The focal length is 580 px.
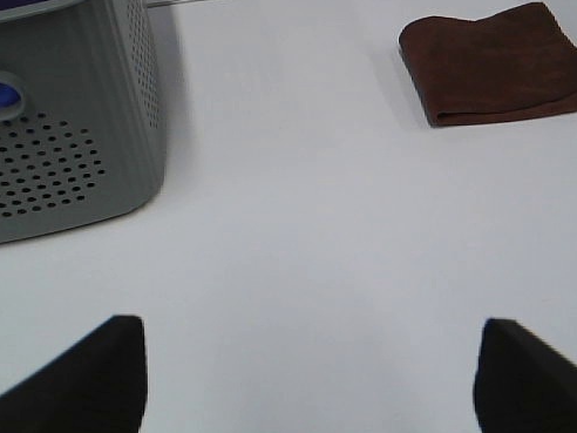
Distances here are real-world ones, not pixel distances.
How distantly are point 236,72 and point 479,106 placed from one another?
247 millimetres

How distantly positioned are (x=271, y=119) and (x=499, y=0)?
13.03 inches

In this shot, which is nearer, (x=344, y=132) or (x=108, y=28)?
(x=108, y=28)

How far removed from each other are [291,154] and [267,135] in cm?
3.4

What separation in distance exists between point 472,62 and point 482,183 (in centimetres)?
15.3

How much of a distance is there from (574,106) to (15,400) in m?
0.57

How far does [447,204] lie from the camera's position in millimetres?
476

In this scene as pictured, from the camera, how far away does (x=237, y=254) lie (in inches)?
17.87

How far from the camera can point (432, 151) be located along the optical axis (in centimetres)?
51.7

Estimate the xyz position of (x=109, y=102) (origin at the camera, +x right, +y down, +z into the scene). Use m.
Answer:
(-0.118, -0.075, 0.389)

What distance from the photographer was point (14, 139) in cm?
38.4

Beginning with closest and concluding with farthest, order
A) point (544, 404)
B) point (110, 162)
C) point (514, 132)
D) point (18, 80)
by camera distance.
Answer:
point (544, 404) < point (18, 80) < point (110, 162) < point (514, 132)

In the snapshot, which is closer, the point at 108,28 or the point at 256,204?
the point at 108,28

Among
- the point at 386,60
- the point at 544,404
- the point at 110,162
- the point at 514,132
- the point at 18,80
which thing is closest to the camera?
the point at 544,404

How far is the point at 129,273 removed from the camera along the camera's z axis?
447 millimetres

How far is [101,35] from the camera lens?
35.4 cm

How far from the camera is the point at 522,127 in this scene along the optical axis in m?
0.53

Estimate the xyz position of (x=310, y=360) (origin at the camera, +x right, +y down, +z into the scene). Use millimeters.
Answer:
(15, 98, 394)

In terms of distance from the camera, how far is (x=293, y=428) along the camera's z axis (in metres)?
0.37

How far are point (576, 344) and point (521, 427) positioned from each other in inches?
13.21

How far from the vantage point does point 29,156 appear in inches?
15.72

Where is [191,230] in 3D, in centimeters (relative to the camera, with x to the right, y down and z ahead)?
(-7.8, 1.1, 47.1)

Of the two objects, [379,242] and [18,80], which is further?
[379,242]
